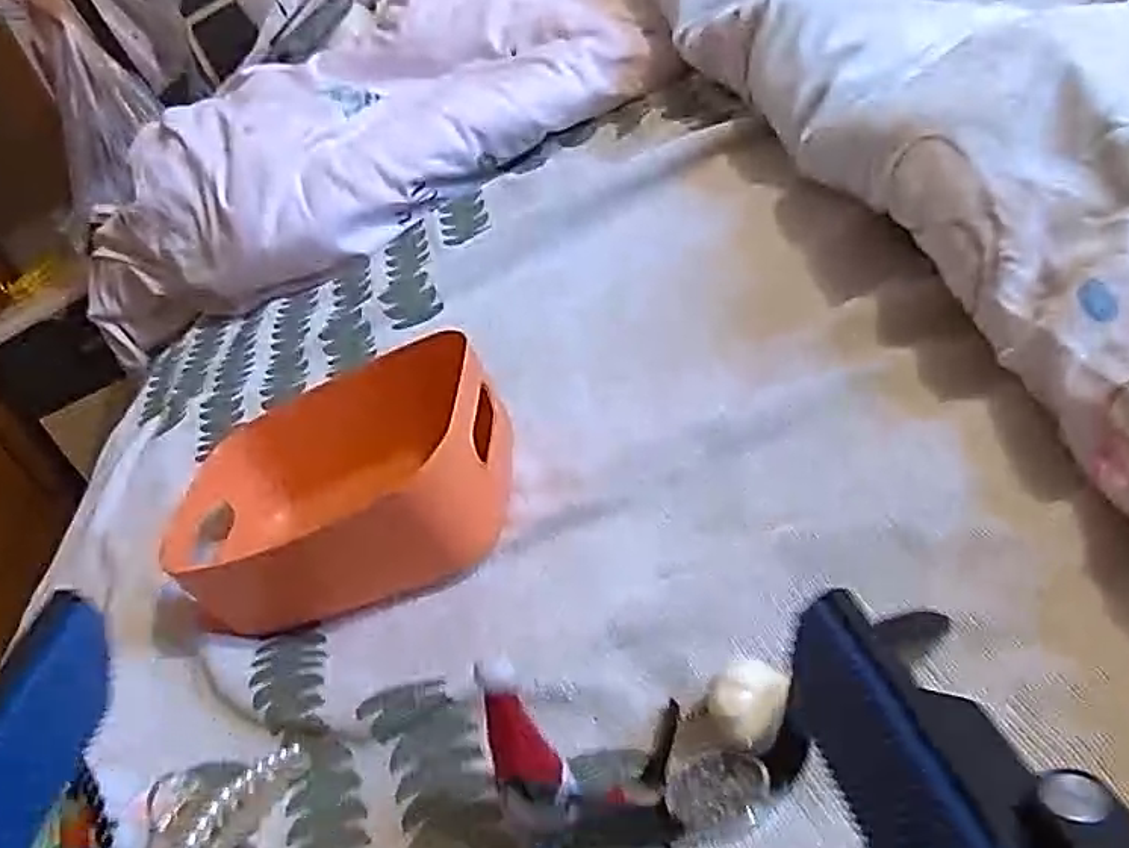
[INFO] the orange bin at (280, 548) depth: 0.446 metres.
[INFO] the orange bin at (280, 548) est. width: 0.197 metres.
